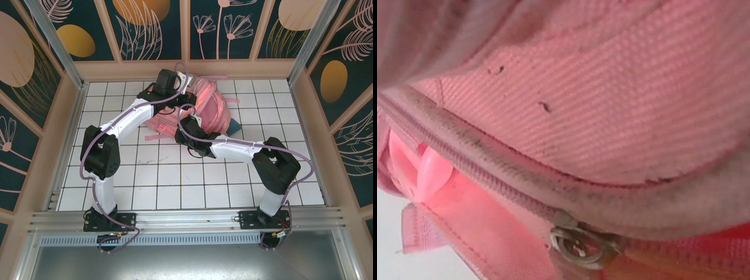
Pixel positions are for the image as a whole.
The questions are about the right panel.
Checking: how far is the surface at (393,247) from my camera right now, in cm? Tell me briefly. From the lens, the surface at (393,247) is about 26.5cm away.
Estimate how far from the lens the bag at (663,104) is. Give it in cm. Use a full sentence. From where the picture was taken, the bag at (663,104) is about 6.0cm away.
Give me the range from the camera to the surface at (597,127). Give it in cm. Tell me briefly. The surface at (597,127) appears at a camera distance of 6.8cm.
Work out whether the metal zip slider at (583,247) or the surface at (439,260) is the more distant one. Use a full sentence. Comparing the metal zip slider at (583,247) with the surface at (439,260), the object at greater depth is the surface at (439,260).
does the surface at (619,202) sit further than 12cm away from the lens No.
